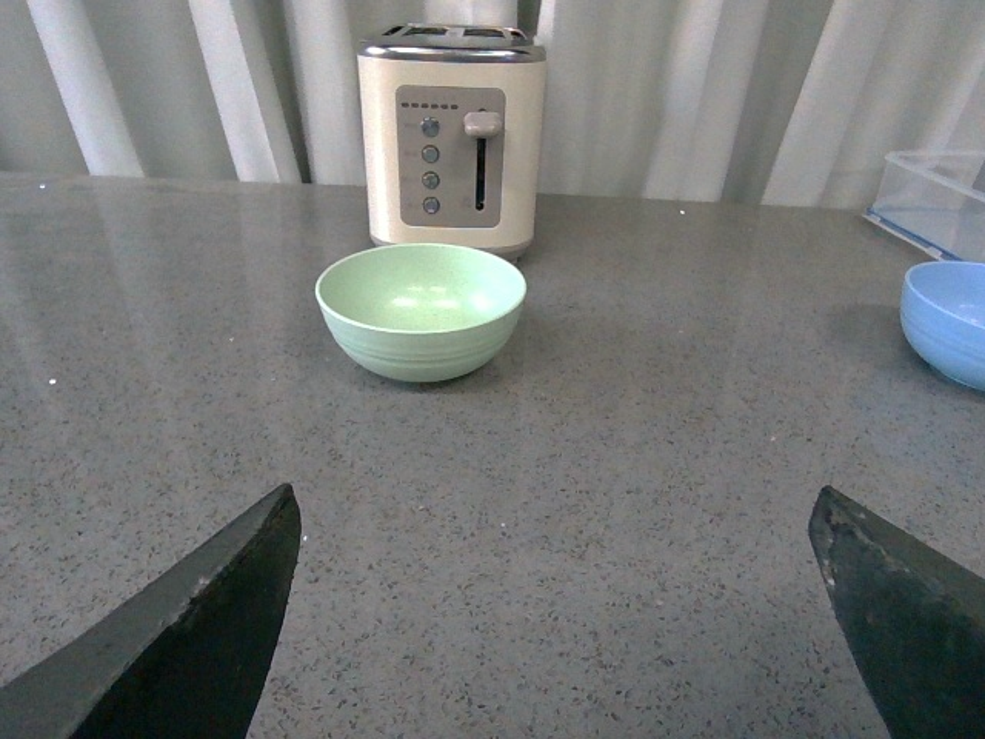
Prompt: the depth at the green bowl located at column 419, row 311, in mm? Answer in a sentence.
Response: The estimated depth of the green bowl located at column 419, row 311 from the camera is 460 millimeters.

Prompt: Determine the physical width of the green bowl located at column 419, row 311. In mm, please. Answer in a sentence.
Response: To fit around the green bowl located at column 419, row 311, the fingers should spread 118 millimeters.

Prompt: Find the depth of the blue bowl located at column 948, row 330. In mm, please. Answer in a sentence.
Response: The blue bowl located at column 948, row 330 is at a depth of 405 millimeters.

